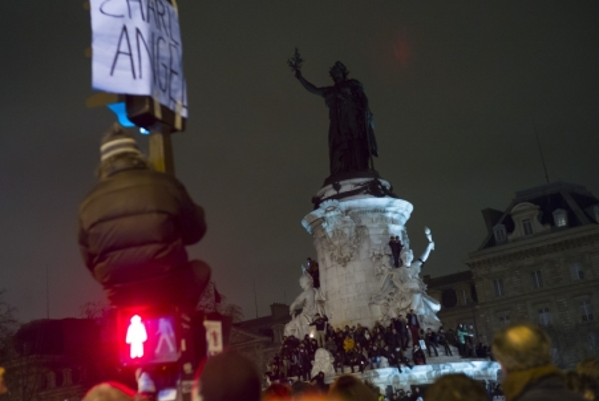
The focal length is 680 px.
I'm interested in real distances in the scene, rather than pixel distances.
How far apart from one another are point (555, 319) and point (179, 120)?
5675 centimetres

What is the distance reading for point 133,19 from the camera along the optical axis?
4606mm

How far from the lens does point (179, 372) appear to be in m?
3.88

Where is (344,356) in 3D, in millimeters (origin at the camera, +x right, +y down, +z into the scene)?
(1390, 4835, 21217)

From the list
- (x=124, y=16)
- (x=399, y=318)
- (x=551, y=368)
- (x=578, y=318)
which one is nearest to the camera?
(x=551, y=368)

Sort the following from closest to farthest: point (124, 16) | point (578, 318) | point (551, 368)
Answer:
point (551, 368), point (124, 16), point (578, 318)

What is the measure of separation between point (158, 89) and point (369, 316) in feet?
63.5

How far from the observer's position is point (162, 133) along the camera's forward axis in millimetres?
4674

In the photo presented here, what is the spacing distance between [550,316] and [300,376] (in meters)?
39.8

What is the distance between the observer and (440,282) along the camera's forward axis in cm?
6607

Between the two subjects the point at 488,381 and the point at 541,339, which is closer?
the point at 541,339

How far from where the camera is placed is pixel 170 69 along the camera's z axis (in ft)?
15.8

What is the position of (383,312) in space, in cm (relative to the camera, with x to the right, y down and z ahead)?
(280, 377, 2304)

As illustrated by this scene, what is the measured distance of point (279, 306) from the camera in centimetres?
6928

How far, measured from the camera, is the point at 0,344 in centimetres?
3276

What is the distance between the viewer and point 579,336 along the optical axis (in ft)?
171

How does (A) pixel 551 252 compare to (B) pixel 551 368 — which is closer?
(B) pixel 551 368

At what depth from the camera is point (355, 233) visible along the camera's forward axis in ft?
78.5

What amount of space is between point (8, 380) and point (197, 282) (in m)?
33.2

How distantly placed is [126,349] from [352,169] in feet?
73.0

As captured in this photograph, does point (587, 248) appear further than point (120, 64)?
Yes

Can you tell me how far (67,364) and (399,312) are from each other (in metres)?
19.6

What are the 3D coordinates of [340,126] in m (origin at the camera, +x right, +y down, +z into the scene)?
(1.57, -2.84, 26.18)
